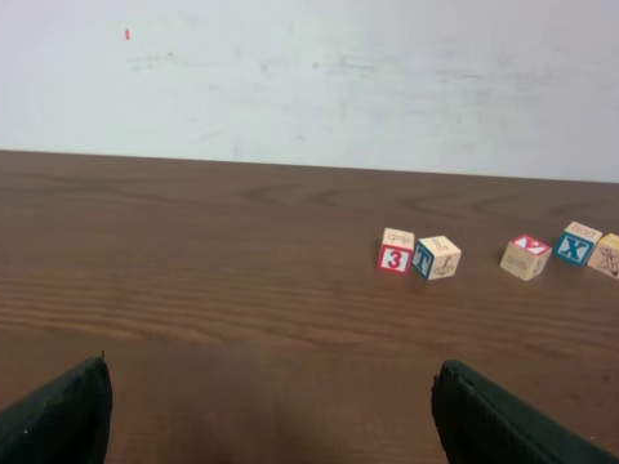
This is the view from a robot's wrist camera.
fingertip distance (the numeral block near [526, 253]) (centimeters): 38.6
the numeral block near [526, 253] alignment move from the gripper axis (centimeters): 24.1 to the right; 11.9 down
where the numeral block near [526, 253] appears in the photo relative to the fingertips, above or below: above
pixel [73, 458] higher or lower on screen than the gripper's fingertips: lower
